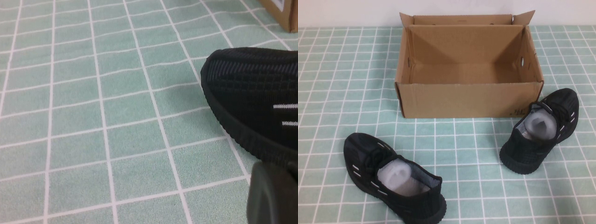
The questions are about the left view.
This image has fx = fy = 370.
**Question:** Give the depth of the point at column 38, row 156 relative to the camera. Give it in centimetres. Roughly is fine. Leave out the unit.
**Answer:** 30

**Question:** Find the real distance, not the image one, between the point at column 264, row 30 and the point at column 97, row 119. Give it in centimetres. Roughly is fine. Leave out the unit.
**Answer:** 21

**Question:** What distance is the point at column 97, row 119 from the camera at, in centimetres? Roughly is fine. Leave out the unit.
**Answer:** 32

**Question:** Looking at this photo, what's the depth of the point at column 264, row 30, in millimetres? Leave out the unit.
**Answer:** 412

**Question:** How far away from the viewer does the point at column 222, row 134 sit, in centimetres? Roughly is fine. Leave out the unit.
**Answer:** 30

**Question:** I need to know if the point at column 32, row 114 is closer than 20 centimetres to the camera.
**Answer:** No.

